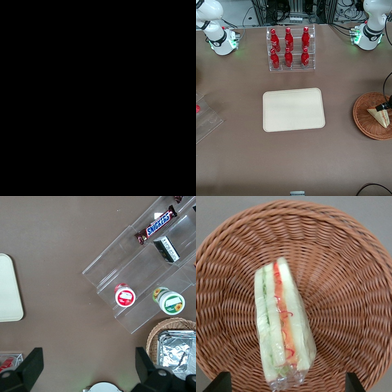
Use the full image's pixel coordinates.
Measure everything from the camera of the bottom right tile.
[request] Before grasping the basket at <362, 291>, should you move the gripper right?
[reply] yes
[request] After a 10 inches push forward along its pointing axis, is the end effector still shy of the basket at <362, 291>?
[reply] no
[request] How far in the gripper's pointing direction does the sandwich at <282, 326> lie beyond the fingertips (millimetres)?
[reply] about 47 millimetres
